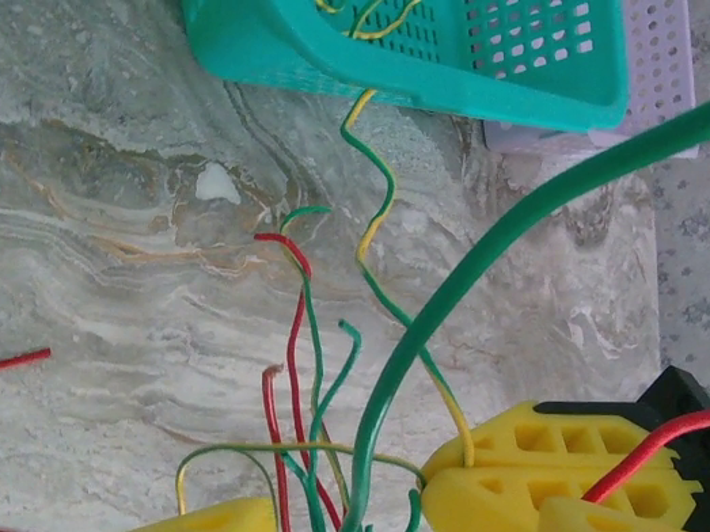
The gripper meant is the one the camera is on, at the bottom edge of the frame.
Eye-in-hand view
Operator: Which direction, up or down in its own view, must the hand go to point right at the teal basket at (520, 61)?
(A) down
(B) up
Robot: B
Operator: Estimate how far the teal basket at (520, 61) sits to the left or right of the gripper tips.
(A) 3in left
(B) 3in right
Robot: B
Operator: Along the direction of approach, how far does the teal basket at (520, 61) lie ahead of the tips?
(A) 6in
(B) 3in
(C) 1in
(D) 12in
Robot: D
